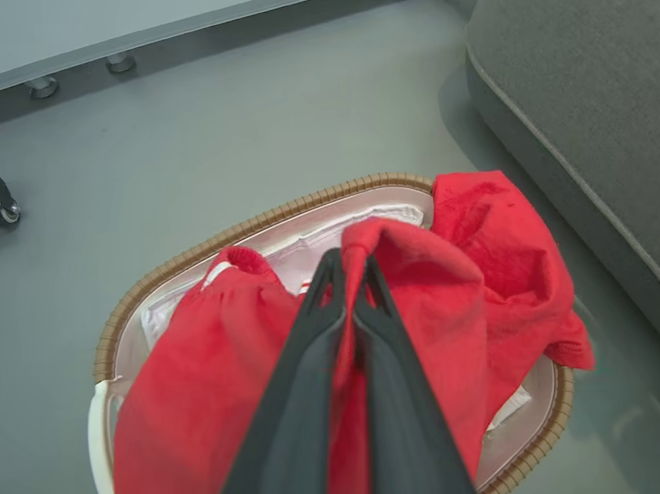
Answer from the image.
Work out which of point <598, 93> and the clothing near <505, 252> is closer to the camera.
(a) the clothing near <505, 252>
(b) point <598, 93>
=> a
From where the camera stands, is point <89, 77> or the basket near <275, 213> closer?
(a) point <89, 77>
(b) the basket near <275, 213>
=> b
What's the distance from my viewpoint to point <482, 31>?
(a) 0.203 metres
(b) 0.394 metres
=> b
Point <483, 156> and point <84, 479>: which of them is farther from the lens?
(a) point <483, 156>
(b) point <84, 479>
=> a
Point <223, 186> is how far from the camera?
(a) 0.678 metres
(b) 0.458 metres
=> b
